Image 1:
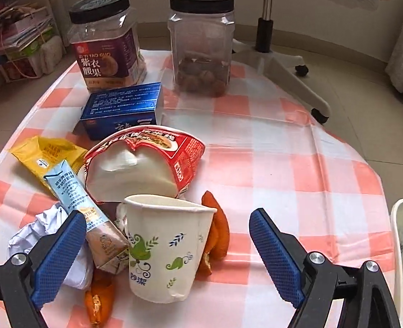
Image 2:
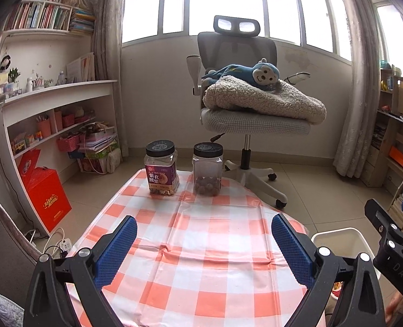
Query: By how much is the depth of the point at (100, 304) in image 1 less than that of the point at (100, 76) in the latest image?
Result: 37.3 inches.
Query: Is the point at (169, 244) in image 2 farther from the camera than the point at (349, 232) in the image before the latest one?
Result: Yes.
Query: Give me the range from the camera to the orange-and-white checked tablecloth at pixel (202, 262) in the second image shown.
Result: ~12.8 inches.
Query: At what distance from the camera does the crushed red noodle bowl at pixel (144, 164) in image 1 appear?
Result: ~7.4 inches.
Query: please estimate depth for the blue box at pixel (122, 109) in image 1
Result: ~10.3 inches.
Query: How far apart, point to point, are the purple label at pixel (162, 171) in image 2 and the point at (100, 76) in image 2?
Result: ~48.2 inches.
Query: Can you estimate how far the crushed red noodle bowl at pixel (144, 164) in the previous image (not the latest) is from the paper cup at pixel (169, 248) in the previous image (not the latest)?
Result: ~3.1 inches.
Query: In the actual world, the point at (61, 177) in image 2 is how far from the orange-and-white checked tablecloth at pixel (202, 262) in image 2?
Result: ~56.2 inches.
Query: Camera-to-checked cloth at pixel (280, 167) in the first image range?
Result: ~10.7 inches.
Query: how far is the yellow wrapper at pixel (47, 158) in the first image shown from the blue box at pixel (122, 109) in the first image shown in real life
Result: ~5.3 inches.
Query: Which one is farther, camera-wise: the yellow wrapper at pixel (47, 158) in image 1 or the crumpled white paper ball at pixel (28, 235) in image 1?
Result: The yellow wrapper.
